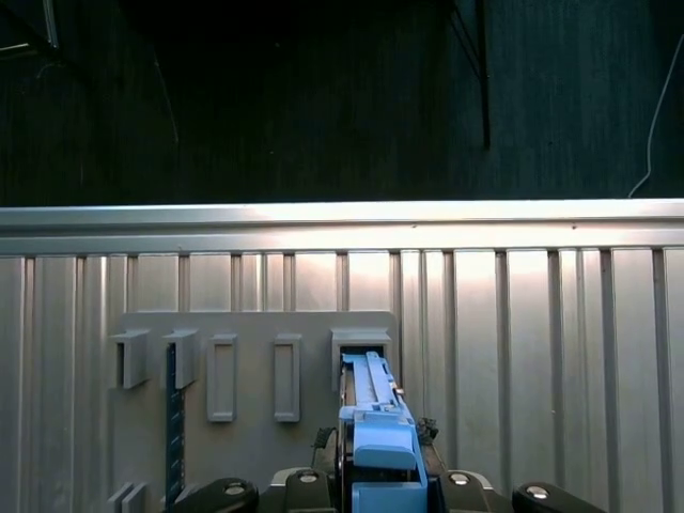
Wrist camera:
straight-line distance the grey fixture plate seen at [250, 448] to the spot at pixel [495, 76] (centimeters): 111.7
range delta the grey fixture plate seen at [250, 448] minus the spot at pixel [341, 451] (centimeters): 16.7
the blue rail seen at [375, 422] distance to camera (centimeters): 13.7
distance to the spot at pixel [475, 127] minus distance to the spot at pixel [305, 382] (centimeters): 79.6
